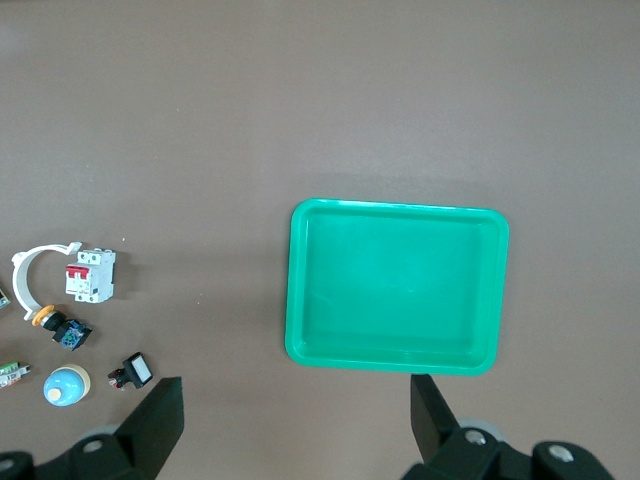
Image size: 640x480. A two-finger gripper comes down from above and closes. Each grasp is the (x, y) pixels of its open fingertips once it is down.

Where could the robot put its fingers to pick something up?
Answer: [[91, 304], [93, 247]]

